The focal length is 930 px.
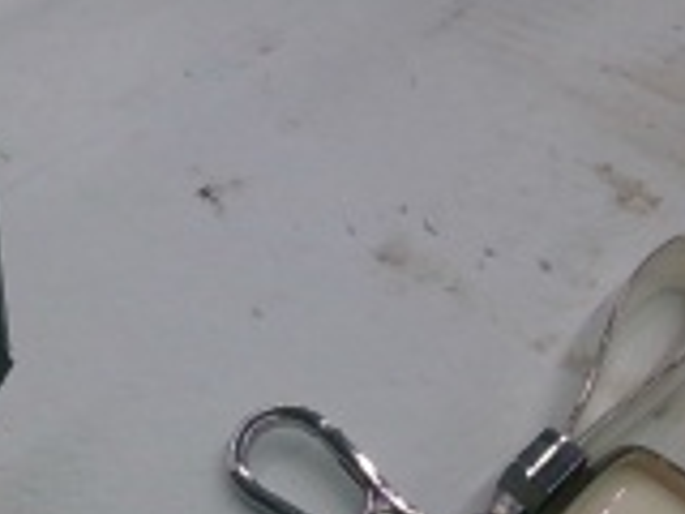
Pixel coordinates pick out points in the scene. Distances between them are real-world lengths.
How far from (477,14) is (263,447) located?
0.656 feet

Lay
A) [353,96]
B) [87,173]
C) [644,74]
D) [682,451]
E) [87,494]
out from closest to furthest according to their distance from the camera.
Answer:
[87,494] → [682,451] → [87,173] → [353,96] → [644,74]

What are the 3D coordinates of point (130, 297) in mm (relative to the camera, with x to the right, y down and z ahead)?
(-50, 9, 217)

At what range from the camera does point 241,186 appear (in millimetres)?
250

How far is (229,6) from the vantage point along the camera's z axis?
0.32 meters

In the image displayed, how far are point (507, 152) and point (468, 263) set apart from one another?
52 mm

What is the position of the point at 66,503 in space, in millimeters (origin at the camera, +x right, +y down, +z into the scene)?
(-53, 47, 178)

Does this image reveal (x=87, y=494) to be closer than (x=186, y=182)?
Yes

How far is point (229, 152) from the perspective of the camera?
0.26 m

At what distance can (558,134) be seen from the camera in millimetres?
284

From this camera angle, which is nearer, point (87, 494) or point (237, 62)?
point (87, 494)

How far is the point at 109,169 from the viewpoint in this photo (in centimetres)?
24.9

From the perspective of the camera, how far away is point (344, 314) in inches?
8.70

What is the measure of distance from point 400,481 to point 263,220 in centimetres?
8.2

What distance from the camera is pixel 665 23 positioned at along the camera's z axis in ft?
1.12

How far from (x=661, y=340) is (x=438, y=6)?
0.16m

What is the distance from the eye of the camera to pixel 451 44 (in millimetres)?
315

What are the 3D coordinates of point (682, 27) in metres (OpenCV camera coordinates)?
(0.123, -0.083, 0.342)

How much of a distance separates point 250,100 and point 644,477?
15.7 centimetres

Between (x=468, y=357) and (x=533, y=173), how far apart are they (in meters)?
0.07

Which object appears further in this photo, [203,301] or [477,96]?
[477,96]

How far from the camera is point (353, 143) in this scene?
26.9cm

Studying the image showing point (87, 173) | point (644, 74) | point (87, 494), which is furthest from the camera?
point (644, 74)
